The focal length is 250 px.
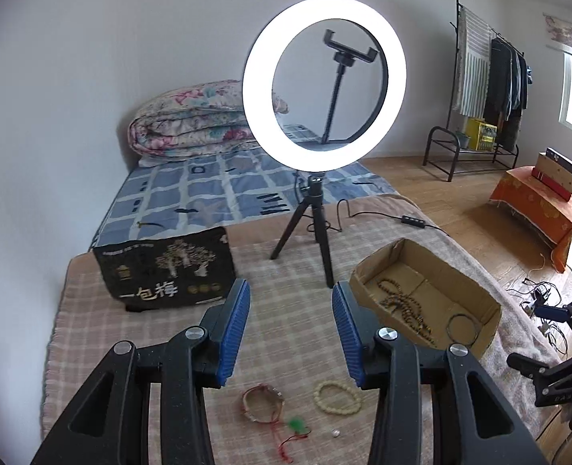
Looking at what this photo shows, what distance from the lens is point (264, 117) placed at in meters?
0.264

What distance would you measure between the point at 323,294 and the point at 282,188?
0.454m

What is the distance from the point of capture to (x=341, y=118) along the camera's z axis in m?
1.671

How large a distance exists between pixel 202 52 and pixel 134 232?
3.822 ft

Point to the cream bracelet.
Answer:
(337, 397)

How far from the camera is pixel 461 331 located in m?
0.331

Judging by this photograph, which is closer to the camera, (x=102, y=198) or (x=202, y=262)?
(x=202, y=262)

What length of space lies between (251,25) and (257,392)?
1668 millimetres

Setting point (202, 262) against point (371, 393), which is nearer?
point (371, 393)

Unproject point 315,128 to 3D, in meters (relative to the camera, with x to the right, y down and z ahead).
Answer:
(0.209, -0.750, 1.666)

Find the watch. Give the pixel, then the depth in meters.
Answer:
[262, 398], 0.283 meters

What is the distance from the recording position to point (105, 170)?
71.8cm

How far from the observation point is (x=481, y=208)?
131.4 centimetres

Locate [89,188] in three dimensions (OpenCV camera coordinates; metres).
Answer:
(-0.623, -0.130, 0.590)

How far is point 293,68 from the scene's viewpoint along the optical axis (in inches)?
53.57

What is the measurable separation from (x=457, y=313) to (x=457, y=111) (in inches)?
72.14

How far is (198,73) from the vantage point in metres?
1.176

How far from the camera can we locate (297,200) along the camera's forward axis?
0.727 m
